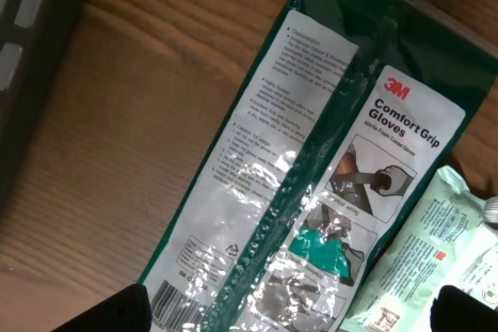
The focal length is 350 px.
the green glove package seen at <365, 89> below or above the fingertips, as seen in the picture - above
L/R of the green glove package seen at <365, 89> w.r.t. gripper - right
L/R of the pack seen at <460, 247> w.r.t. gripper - right
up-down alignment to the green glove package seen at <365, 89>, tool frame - up 0.030m
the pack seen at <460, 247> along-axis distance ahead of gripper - 0.102m
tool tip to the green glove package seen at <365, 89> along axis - 0.144m
